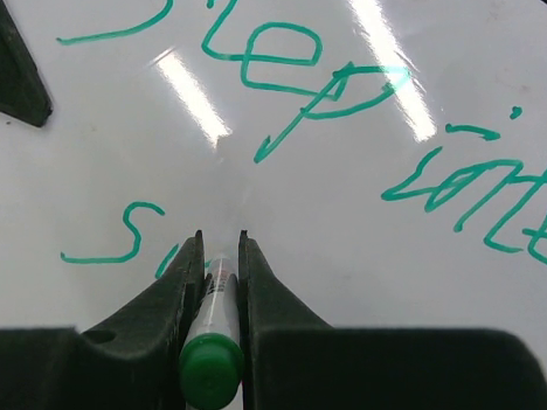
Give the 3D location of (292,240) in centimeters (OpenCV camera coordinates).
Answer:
(0.8, 1.5, 20.2)

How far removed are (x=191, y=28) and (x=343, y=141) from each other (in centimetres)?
7.8

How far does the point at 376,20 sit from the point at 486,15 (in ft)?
0.14

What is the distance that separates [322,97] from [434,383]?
0.17 metres

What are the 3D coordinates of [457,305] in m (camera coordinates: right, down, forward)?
(0.080, 0.044, 0.208)

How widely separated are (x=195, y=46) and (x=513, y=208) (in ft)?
0.49

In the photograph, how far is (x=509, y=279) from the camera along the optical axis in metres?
0.20

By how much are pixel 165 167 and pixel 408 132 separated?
0.337ft

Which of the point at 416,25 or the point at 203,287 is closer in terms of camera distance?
the point at 203,287

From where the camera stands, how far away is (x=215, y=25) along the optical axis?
0.18 metres

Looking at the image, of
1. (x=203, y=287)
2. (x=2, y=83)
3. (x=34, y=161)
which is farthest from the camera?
(x=34, y=161)

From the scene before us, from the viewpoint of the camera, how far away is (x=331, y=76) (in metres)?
0.19

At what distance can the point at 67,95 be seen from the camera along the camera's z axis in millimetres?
189

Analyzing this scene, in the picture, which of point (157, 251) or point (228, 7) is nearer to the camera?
point (228, 7)

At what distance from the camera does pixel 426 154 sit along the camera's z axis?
192 mm

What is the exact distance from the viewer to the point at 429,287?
0.678 ft

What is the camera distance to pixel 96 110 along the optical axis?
0.19 metres

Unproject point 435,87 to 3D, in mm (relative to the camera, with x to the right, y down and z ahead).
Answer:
(65, -47, 186)

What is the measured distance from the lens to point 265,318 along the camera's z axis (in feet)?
0.28

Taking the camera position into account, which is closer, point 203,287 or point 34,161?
point 203,287

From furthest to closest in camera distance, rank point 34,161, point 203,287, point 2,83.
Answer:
point 34,161, point 2,83, point 203,287

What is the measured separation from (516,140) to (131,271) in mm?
173

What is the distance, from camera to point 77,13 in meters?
0.18
